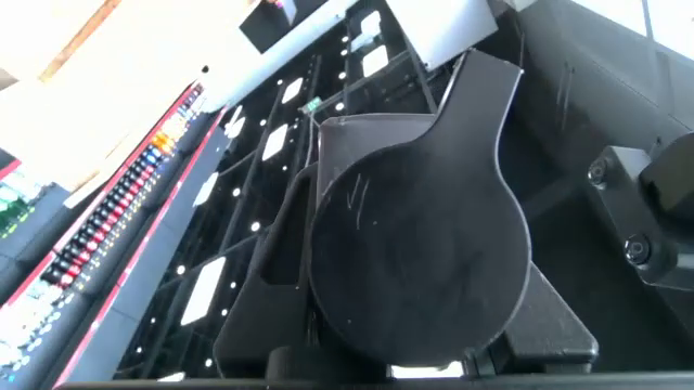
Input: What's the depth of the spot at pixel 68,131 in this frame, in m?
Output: ~0.766m
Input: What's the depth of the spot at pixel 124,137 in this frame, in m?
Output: ~0.851m
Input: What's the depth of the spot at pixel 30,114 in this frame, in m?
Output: ~0.710m
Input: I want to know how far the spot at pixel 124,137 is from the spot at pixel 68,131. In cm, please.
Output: ~10.9cm
